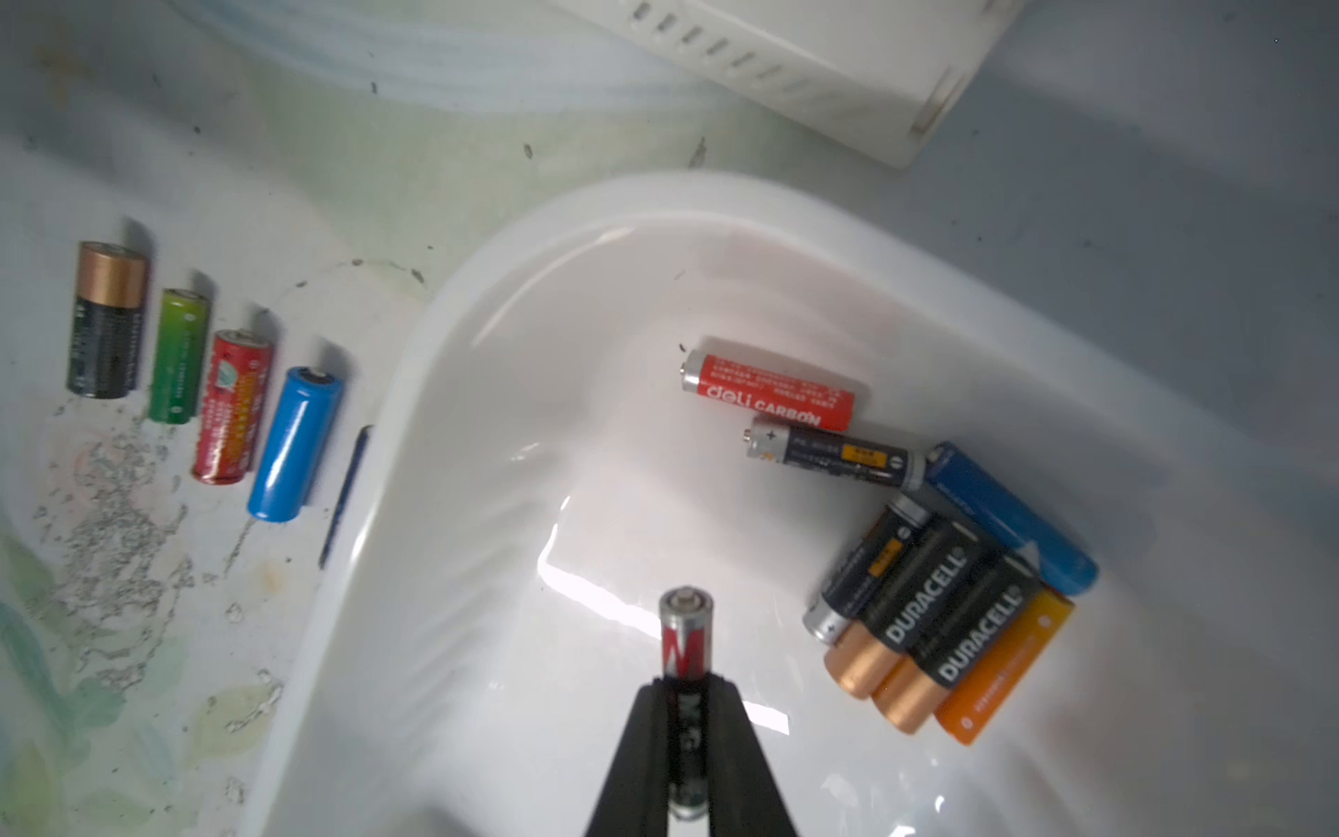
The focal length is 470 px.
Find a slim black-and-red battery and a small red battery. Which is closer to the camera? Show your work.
Slim black-and-red battery: at (685, 605), depth ≈ 8.7 cm
Small red battery: at (239, 364), depth ≈ 15.2 cm
Comparison: 8.7 < 15.2
Closer to the camera: slim black-and-red battery
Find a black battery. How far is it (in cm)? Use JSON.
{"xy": [114, 268], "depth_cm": 15.8}
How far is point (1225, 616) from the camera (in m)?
0.112
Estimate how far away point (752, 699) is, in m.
0.140
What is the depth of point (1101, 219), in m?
0.107
